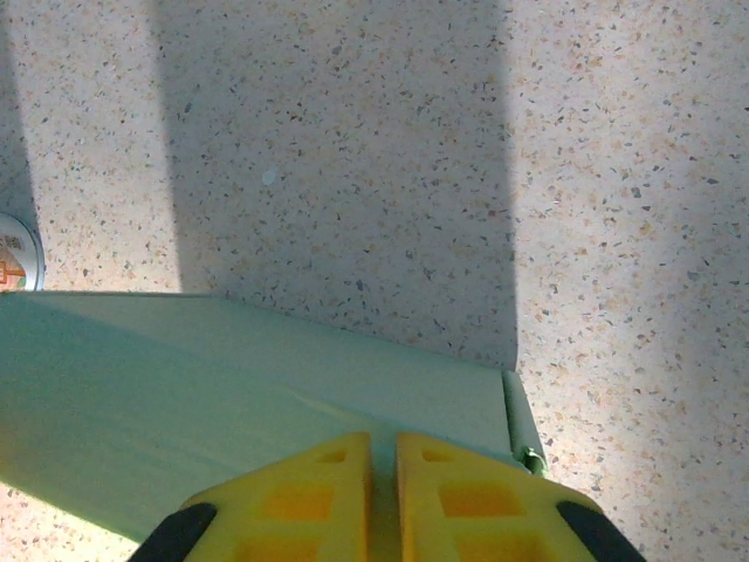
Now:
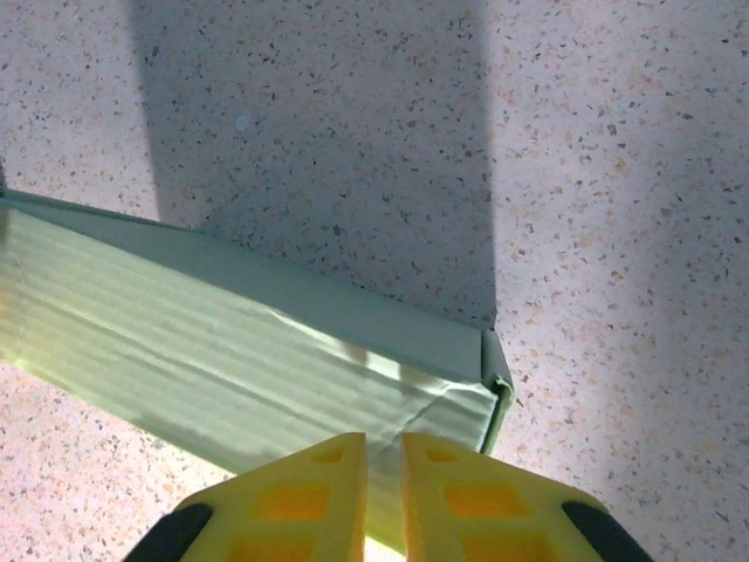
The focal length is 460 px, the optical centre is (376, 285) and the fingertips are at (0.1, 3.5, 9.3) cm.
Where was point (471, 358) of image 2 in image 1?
[497, 425]
